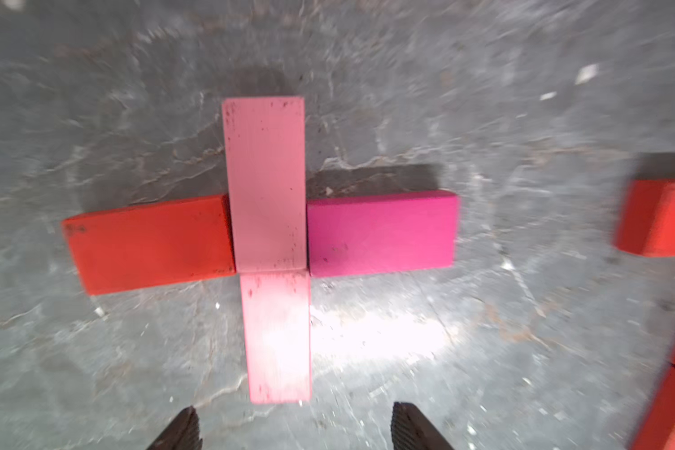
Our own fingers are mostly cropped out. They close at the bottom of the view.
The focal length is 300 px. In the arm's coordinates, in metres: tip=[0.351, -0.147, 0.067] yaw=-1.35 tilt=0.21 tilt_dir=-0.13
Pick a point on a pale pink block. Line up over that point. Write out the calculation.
Pale pink block: at (276, 335)
Spot straight below the gripper: (291, 354)
Gap right in the picture ≈ -0.006 m
Gap up in the picture ≈ 0.010 m
Picture right, in the arm's axes = (cos(yaw), sin(yaw)) = (cos(-1.35), sin(-1.35)) = (0.219, -0.976)
Picture up, in the arm's axes = (-sin(yaw), cos(yaw)) = (0.976, 0.219)
Move = gap right × picture right + gap up × picture up = -0.006 × (0.219, -0.976) + 0.010 × (0.976, 0.219) = (0.008, 0.008) m
New position = tip + move = (0.351, -0.147) + (0.008, 0.008) = (0.359, -0.139) m
Distance to move = √(0.008² + 0.008²) = 0.011 m
Lined up before moving (within 0.02 m)? 0.011 < 0.02, so yes
